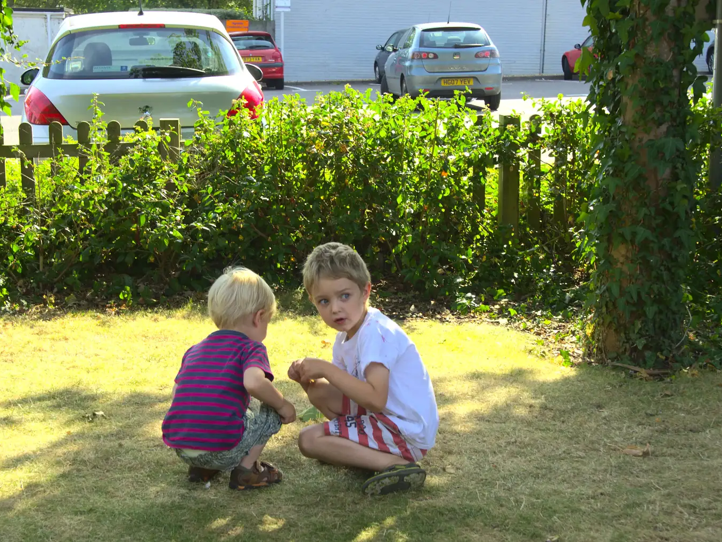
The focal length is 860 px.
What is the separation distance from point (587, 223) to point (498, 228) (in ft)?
5.38

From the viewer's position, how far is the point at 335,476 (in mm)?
3518

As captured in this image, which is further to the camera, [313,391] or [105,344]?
[105,344]

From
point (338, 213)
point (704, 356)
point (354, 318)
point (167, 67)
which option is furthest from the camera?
point (167, 67)

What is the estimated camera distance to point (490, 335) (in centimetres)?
552

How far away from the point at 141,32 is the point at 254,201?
98.3 inches

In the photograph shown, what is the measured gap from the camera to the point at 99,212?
608 centimetres

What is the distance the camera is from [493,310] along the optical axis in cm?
603

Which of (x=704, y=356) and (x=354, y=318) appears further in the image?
(x=704, y=356)

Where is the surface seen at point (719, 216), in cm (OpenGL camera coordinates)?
(249, 38, -592)

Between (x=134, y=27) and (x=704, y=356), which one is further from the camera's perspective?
(x=134, y=27)

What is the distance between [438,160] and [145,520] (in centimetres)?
375

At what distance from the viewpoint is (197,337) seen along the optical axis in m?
5.43

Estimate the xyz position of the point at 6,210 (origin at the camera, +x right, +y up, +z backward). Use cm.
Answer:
(-249, 43, -607)

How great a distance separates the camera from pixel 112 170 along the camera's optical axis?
6153 mm

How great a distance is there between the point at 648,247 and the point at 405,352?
6.33ft

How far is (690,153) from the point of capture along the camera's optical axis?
15.0ft

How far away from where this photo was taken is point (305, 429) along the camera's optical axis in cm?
352

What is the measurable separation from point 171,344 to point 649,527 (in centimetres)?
320

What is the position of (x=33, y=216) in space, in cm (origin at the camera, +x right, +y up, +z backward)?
(-232, 39, -612)

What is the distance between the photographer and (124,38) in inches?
298

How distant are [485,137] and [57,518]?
4186 mm

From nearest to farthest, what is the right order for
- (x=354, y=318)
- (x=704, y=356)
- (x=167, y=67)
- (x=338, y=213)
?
(x=354, y=318) < (x=704, y=356) < (x=338, y=213) < (x=167, y=67)
